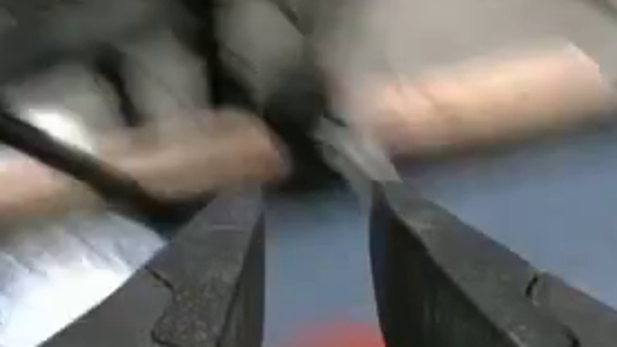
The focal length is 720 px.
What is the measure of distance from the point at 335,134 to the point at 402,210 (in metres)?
0.70

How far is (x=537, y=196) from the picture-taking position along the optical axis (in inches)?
32.97

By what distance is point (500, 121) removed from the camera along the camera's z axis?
96.6cm

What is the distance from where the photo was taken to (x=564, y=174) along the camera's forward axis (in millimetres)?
866

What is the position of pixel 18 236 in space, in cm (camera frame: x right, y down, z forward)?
(-33.1, 7.2, 81.2)

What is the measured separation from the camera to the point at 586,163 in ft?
2.91

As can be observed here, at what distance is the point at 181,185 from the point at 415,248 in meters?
0.79

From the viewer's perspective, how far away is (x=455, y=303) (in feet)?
0.24

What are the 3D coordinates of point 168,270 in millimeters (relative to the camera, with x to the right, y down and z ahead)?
(-15, 10, 76)

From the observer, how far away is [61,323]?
703 mm

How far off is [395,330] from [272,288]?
64.1cm

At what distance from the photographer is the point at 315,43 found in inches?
31.64

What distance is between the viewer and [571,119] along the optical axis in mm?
966

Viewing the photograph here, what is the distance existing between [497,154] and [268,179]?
29.1 cm

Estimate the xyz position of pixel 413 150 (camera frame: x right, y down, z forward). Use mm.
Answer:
(128, -32, 917)

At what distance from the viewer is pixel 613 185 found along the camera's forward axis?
2.782 feet

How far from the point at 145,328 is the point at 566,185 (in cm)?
84.4
